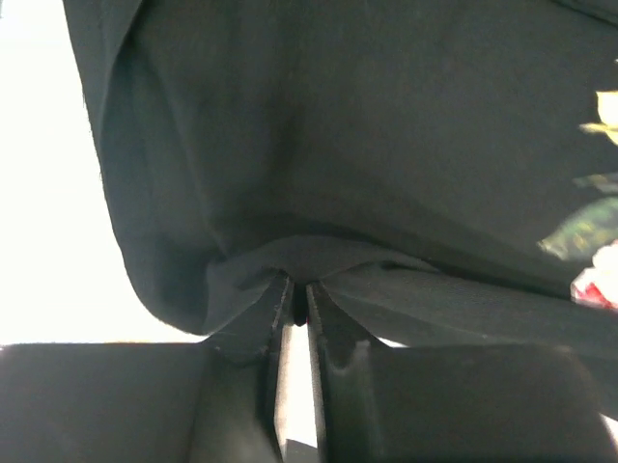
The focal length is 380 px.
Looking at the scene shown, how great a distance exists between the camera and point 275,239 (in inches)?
7.24

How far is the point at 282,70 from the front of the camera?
0.151 meters

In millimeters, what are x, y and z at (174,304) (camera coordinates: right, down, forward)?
(-69, 38, 205)

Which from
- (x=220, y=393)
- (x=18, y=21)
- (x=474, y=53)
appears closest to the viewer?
(x=220, y=393)

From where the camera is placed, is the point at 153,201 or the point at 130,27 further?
the point at 153,201

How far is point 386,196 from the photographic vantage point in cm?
17.4

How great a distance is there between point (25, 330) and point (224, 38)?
0.274 meters

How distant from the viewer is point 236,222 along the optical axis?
180mm

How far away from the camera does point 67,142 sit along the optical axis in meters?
0.189

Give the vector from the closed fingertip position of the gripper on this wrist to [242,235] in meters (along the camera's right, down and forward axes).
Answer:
(-0.027, -0.018, 0.034)

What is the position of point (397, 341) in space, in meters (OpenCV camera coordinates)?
(0.050, 0.056, 0.197)

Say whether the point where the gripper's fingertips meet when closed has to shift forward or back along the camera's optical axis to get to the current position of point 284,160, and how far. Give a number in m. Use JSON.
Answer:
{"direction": "forward", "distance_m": 0.020}

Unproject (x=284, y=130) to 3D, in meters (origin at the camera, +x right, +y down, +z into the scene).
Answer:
(-0.007, -0.045, 0.163)

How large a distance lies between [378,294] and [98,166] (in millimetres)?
147

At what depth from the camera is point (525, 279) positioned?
18.5 centimetres

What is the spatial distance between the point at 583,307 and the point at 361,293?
105mm

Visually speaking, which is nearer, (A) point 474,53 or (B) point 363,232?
(A) point 474,53

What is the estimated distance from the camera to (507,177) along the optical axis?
0.161 m

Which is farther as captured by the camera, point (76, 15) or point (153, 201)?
point (153, 201)

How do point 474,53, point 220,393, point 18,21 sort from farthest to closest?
point 18,21, point 474,53, point 220,393

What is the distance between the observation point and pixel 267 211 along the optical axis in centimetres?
17.9

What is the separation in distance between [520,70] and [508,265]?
0.294 ft

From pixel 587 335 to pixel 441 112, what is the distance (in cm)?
12.6

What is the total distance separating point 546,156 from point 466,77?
48mm

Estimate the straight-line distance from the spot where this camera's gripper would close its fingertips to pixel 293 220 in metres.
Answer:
0.041

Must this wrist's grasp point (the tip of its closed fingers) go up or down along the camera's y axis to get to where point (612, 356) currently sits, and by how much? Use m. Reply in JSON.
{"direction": "down", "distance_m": 0.040}

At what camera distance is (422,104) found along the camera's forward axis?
151mm
